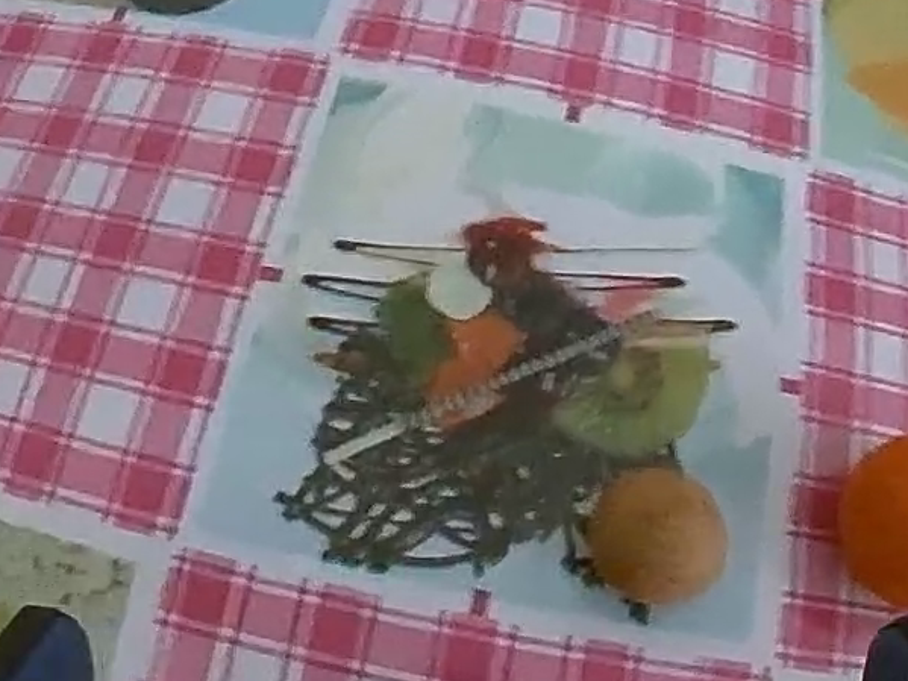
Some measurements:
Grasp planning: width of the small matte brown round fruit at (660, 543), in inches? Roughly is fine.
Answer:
I'd say 1 in.
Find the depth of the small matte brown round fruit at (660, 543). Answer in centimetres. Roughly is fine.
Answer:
That's 16 cm.
